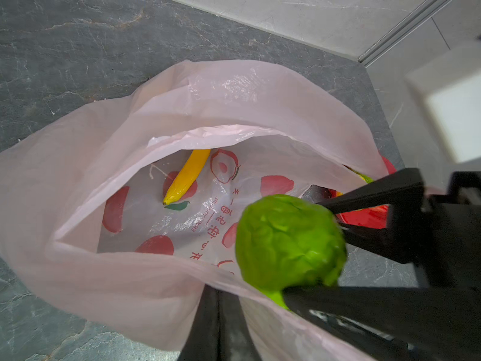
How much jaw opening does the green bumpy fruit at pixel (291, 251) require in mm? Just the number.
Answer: 68
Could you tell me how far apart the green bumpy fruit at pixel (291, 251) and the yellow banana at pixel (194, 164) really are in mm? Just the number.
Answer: 236
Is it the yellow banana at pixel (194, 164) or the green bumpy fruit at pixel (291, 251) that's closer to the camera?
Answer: green bumpy fruit
